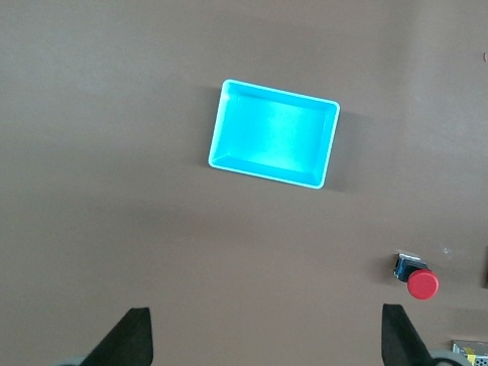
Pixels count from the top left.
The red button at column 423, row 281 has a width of 4cm.
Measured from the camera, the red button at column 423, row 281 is 49cm away.
